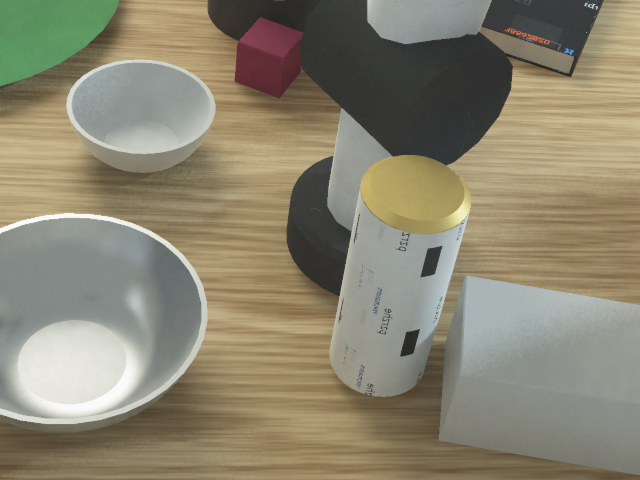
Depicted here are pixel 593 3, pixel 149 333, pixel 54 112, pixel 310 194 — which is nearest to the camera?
pixel 149 333

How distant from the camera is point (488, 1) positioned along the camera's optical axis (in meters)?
0.570

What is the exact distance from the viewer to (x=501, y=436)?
603 mm

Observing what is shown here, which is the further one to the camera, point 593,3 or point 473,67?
point 593,3

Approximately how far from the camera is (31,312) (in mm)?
634

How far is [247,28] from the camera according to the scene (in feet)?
2.713

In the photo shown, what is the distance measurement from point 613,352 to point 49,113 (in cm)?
39.1

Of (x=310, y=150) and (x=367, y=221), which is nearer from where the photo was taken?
(x=367, y=221)

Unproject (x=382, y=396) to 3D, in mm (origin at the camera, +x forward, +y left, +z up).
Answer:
(623, -33, -83)

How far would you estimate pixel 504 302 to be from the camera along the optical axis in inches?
23.97

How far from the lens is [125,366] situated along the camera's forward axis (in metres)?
0.619

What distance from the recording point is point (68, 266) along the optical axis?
2.108ft

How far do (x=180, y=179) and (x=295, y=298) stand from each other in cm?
11.8

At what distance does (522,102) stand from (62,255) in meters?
0.354

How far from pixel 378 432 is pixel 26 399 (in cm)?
18.2

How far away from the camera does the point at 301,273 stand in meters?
0.686

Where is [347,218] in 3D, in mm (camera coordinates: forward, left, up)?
(661, -16, 12)
